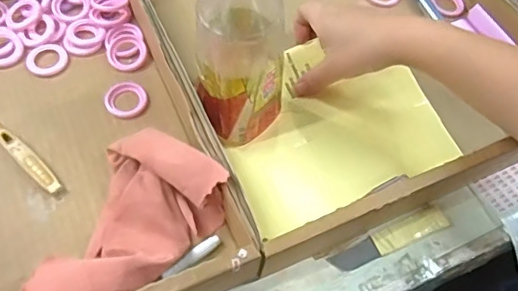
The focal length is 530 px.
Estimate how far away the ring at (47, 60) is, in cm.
51.0
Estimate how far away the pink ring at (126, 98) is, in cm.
49.1
